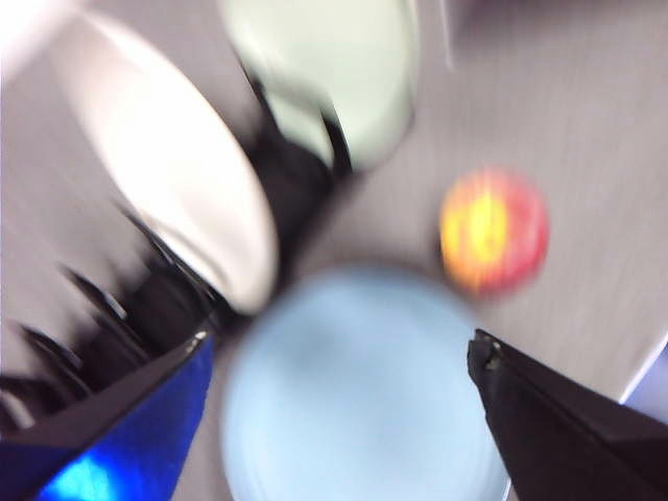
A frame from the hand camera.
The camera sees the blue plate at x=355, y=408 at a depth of 0.327 m.
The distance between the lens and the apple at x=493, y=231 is 0.276 m.
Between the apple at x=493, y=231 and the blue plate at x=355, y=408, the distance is 0.153 m.
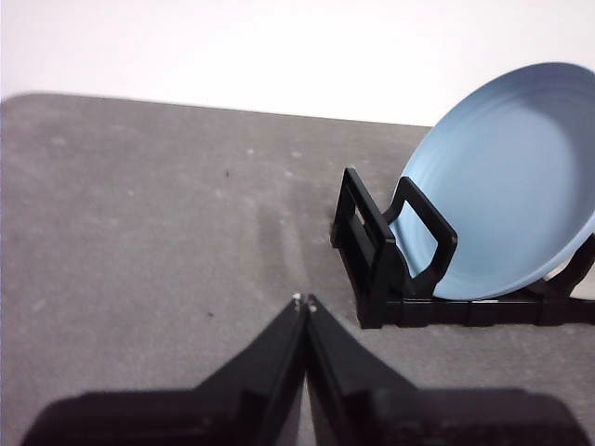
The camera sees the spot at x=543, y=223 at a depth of 0.297 m.
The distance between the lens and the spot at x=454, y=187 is 0.395 m.
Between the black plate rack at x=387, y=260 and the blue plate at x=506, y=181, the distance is 0.136 m.
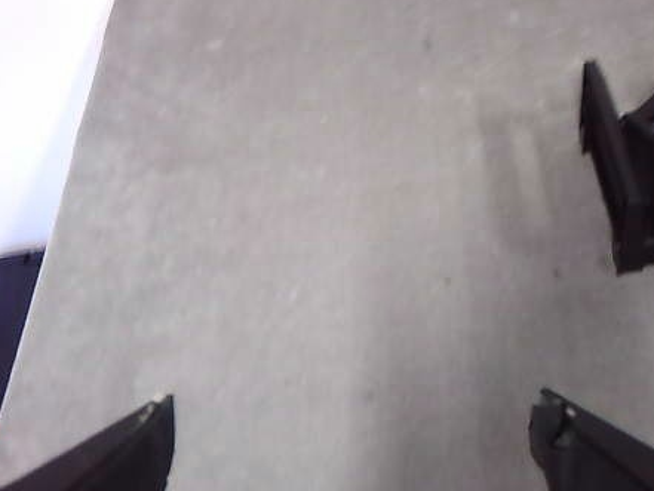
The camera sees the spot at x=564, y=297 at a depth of 0.437 m.
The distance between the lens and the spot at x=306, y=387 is 0.457 m.
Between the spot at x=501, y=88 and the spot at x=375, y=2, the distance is 0.178 m.
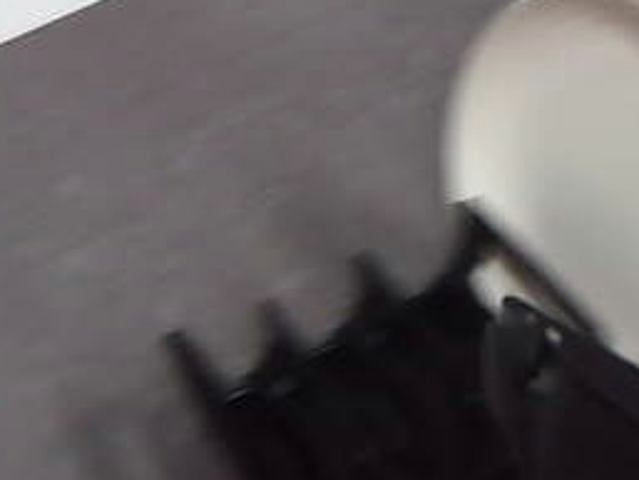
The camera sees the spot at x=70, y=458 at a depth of 0.620 m.
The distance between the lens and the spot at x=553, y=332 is 0.124 m.
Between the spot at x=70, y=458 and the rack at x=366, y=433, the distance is 0.165 m.
